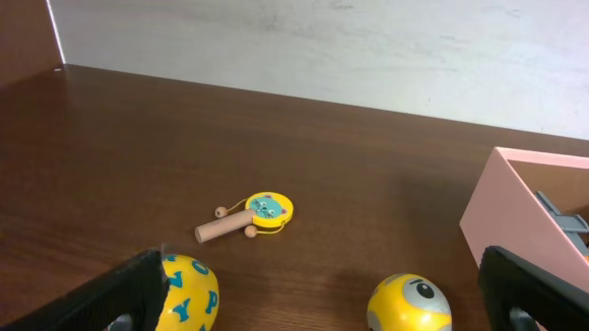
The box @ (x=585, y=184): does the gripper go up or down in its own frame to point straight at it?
down
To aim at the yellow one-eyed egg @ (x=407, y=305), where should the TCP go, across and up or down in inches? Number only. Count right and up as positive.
(2.1, -4.5)
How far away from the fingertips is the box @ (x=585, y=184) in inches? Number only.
14.1
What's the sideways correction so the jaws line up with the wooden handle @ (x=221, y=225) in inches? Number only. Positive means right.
-3.8
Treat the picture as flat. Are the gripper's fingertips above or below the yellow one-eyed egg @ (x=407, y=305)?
Above.
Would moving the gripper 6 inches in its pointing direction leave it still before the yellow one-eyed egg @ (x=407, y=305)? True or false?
False.
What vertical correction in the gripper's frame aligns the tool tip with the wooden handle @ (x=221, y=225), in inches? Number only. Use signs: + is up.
-5.0
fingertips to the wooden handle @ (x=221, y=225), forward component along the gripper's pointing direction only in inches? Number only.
6.8
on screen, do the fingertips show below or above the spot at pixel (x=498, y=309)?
Above.
